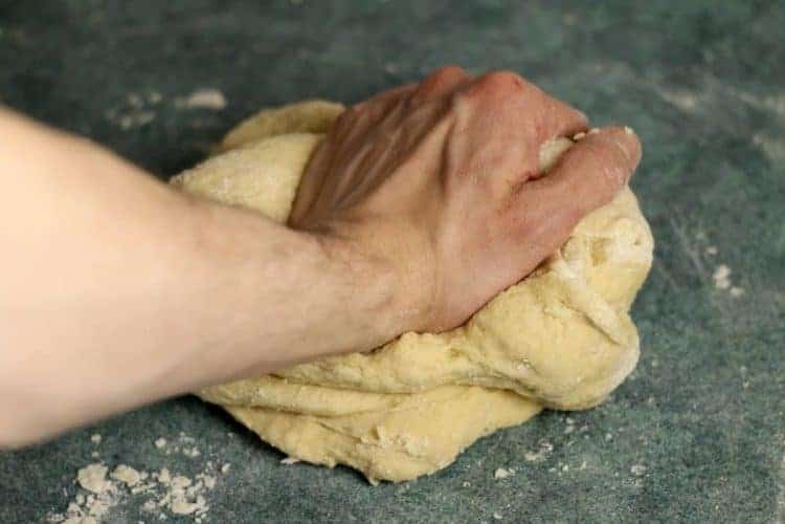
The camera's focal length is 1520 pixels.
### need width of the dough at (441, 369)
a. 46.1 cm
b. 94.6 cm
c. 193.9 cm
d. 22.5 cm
d

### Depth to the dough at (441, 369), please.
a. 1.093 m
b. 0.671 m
b

